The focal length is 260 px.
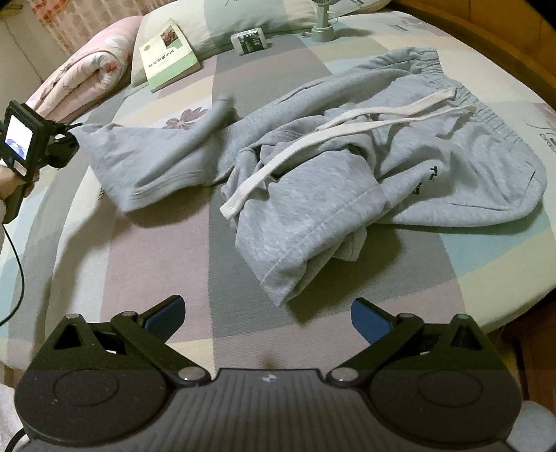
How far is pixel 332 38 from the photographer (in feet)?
1.62

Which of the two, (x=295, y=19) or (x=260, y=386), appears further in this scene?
(x=295, y=19)

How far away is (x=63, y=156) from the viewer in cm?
27.7

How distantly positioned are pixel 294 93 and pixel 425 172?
0.764 feet

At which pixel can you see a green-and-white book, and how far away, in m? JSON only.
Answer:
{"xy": [168, 56], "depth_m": 0.586}

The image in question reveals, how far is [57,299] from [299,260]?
1.350 ft

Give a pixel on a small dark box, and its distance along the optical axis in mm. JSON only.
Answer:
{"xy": [250, 42], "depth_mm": 526}

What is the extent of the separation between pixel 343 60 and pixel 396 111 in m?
0.26

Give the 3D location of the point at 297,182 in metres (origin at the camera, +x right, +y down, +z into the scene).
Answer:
(0.020, -0.046, 0.196)

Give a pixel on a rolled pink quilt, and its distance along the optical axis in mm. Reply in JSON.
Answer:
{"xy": [83, 80], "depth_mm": 683}

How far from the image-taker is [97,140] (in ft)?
1.01

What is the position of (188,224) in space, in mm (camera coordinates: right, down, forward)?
(-102, -20, 306)

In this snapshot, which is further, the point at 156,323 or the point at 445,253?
the point at 445,253

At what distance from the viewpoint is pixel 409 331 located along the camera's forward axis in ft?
0.24

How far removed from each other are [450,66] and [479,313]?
0.50 m

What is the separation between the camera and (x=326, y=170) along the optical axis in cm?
19.4

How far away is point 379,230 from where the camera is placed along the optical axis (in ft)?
0.77

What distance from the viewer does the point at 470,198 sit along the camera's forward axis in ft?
0.69

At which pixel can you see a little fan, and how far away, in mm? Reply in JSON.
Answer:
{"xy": [323, 21], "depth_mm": 467}

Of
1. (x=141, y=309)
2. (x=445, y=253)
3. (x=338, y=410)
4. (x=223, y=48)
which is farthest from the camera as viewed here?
(x=223, y=48)

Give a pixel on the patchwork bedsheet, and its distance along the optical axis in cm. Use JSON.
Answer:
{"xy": [156, 264], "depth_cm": 29.0}

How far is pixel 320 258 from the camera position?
187 mm

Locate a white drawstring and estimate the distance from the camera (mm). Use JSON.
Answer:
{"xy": [350, 129], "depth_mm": 211}
